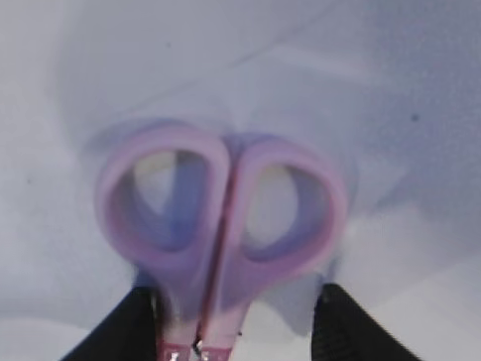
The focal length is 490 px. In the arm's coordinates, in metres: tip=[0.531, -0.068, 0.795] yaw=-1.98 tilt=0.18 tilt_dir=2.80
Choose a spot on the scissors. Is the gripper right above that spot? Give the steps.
Scissors: at (219, 227)
Going straight down, the gripper lands at: (231, 299)
Gap right in the picture ≈ -0.003 m
Gap up in the picture ≈ 0.025 m
Picture right, in the arm's axes = (cos(yaw), sin(yaw)) = (cos(-1.98), sin(-1.98)) = (-0.398, -0.917)
Picture up, in the arm's axes = (-sin(yaw), cos(yaw)) = (0.917, -0.398)
Move = gap right · picture right + gap up · picture up = -0.003 · (-0.398, -0.917) + 0.025 · (0.917, -0.398) = (0.024, -0.007) m
Goal = tip + move = (0.531, -0.068) + (0.024, -0.007) = (0.555, -0.075) m
Distance to move = √(0.024² + (-0.007)²) = 0.025 m
Lined up (within 0.02 m)? 0.025 ≥ 0.02, so no
